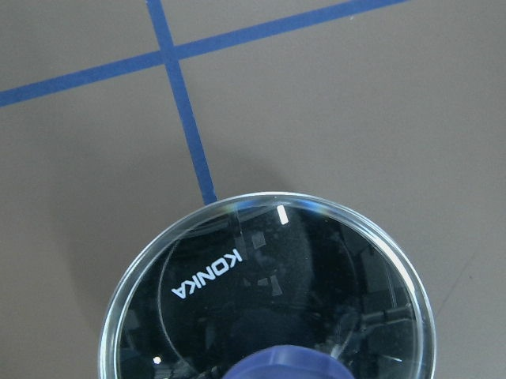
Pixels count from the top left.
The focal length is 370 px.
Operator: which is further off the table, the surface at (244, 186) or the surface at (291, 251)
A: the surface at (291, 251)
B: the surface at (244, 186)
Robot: A
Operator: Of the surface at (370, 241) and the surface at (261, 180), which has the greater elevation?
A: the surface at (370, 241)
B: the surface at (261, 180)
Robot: A
